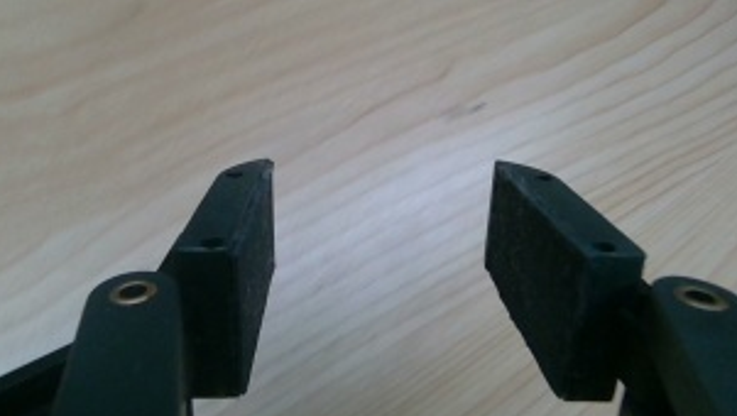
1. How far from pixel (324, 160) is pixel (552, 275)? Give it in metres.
0.113
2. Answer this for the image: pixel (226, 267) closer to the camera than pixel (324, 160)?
Yes.
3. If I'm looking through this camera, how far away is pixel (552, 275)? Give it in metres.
0.083
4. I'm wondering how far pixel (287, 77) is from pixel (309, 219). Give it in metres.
0.064
